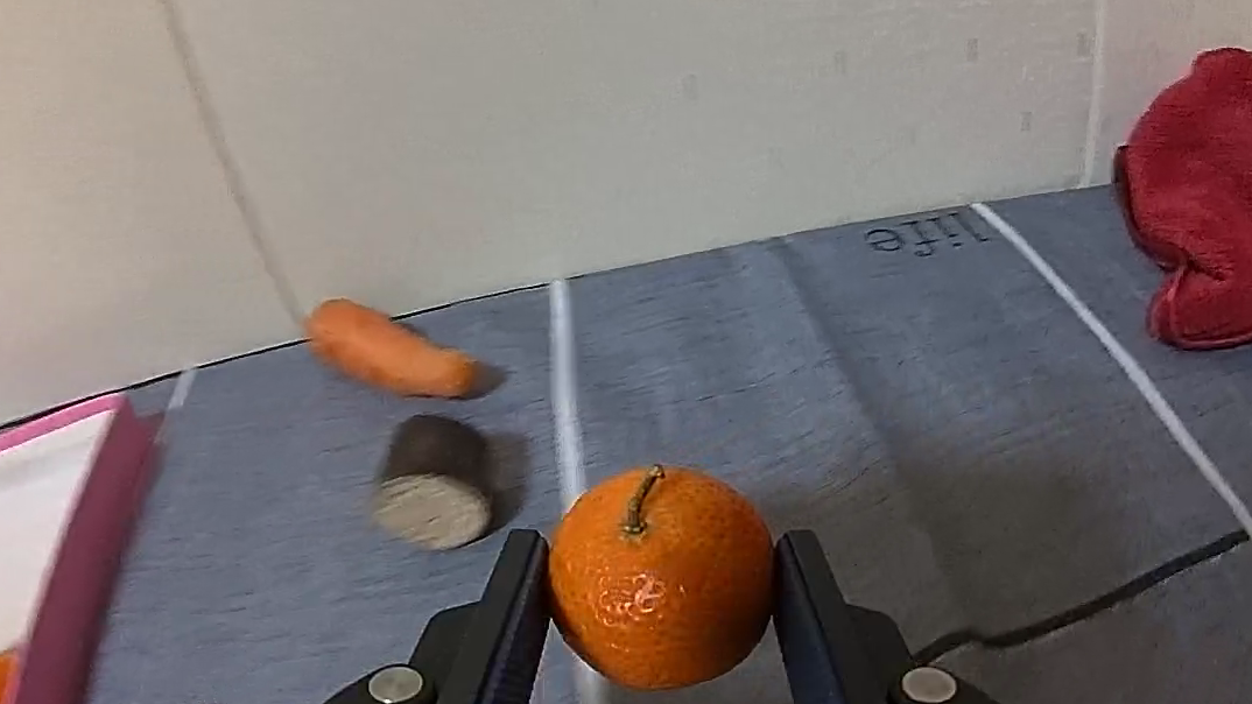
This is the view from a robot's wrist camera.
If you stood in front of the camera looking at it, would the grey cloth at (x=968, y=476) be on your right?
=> No.
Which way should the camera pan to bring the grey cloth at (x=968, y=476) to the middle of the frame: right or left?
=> Right.
